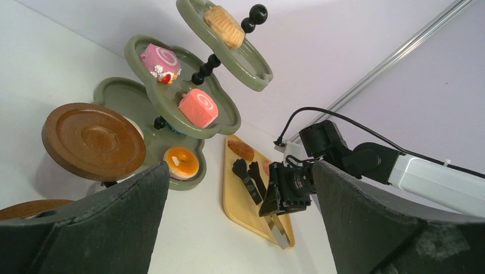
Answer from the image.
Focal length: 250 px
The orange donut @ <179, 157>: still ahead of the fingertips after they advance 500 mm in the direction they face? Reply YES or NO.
NO
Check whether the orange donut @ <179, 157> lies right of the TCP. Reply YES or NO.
NO
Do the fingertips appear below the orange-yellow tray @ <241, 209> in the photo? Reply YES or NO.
NO
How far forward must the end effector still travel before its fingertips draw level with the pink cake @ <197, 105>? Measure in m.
~0.200 m
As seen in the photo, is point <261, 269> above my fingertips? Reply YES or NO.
NO
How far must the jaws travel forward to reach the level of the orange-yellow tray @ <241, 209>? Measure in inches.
~5.6 in
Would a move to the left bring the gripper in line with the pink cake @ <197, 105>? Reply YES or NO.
YES
